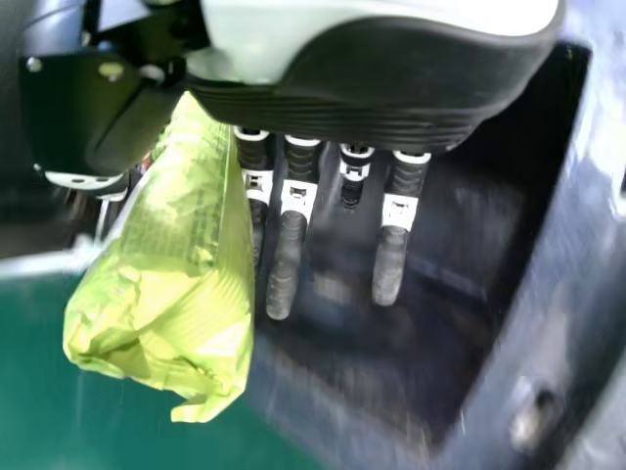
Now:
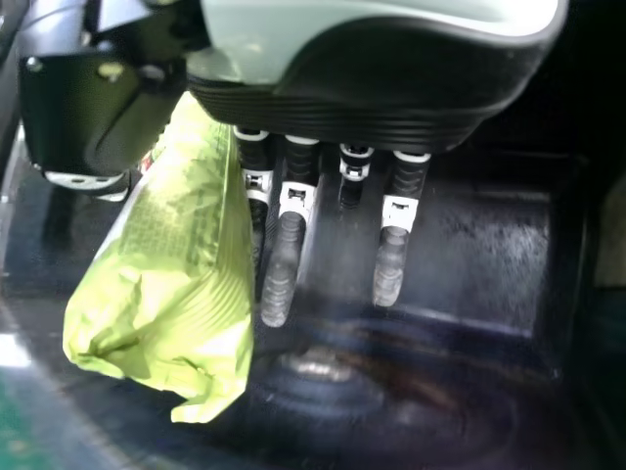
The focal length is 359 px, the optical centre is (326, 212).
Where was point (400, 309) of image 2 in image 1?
hidden
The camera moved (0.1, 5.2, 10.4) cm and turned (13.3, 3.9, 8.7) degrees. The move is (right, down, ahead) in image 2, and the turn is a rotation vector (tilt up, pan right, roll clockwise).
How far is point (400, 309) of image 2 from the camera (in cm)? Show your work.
Match in image 1: hidden, so can't triangulate
Depth by eye ≈ 35.2 cm
